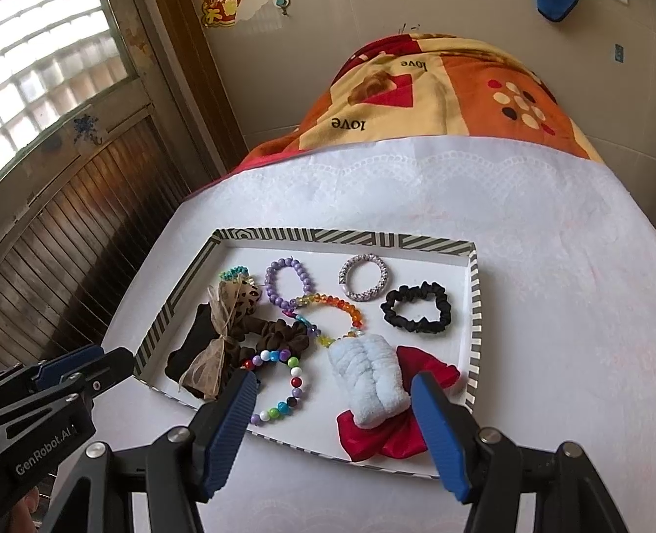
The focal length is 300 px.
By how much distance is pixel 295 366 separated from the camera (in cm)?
25.1

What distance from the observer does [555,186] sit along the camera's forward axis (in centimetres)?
31.9

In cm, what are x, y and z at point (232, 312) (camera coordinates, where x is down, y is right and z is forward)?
(4.3, -9.2, 27.7)

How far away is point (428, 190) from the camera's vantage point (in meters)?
0.357

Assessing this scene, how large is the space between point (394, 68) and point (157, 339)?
621mm

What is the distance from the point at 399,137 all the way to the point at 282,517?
1.533 feet

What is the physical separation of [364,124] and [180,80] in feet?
1.577

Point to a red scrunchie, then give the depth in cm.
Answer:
[384, 438], 18.8 cm

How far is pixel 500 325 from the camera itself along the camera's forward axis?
25.2 centimetres

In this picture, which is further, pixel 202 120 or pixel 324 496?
pixel 202 120

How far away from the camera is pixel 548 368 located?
209mm

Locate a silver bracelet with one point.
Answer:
(365, 277)

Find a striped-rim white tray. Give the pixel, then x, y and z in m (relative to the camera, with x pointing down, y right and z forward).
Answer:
(173, 296), at (0.032, -0.186, 0.327)

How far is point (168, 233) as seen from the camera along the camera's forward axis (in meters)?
0.476

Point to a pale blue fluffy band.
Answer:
(374, 379)

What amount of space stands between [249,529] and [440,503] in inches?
6.09

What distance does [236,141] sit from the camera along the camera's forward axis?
30.60 inches

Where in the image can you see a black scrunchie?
(417, 311)

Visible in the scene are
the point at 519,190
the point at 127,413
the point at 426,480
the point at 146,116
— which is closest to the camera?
the point at 426,480

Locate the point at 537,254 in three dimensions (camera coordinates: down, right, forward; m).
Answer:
(-0.020, 0.248, 0.294)

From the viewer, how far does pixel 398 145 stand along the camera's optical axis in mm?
392

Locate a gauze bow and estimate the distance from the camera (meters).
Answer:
[220,350], 0.254 meters

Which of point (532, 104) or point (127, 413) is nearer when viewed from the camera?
point (127, 413)
